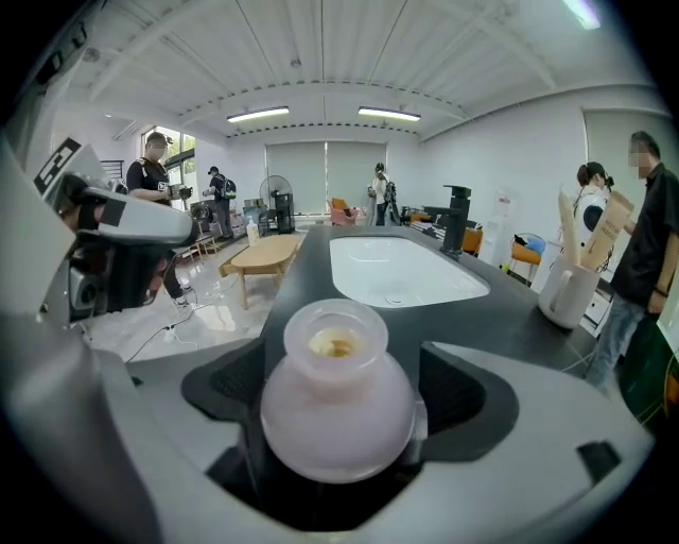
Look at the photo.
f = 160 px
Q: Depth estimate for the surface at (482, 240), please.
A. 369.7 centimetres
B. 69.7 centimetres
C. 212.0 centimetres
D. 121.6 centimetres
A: C. 212.0 centimetres
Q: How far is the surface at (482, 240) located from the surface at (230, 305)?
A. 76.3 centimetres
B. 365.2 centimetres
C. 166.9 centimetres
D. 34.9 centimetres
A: B. 365.2 centimetres
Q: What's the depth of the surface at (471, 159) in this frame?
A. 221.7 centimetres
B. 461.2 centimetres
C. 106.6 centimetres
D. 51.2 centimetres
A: A. 221.7 centimetres
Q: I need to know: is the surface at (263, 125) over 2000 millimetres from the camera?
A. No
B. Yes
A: B. Yes
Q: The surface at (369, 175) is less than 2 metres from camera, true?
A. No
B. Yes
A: A. No
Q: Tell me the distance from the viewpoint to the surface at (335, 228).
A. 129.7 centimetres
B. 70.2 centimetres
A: B. 70.2 centimetres
